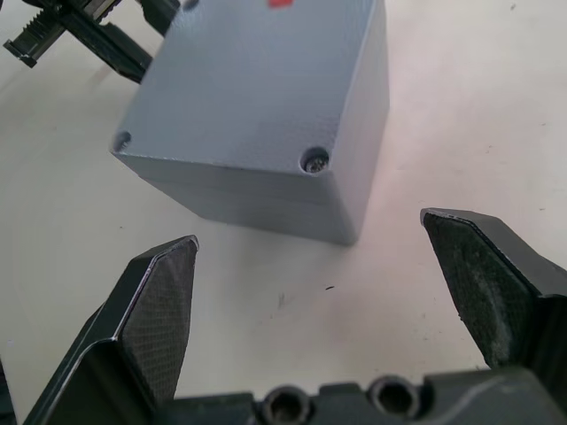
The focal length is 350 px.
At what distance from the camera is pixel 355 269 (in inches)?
5.14

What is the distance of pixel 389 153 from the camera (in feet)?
0.472

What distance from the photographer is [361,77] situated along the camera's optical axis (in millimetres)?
101

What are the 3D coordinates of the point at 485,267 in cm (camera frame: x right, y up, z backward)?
(4.2, -1.2, -7.2)

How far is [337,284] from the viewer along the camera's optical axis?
130mm

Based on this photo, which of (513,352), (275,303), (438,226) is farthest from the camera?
(275,303)

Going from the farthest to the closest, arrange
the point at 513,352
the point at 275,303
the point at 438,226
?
the point at 275,303 → the point at 438,226 → the point at 513,352

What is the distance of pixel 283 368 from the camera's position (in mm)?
121

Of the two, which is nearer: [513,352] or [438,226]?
[513,352]

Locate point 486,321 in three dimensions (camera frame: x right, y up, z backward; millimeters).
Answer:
(44, -24, -74)

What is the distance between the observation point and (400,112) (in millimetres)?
150

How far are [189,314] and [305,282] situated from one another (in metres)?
0.049

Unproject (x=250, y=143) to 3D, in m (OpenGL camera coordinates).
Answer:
(-0.010, 0.018, -0.094)

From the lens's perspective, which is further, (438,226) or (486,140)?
(486,140)

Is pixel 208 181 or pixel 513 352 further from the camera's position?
pixel 208 181

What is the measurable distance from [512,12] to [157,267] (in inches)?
7.31

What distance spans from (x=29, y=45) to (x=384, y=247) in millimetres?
190

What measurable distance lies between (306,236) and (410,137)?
0.198 feet

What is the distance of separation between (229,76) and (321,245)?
0.233 feet

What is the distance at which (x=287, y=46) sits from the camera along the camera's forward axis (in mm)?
105

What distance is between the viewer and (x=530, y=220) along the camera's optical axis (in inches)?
4.78

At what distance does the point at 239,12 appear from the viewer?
0.116m
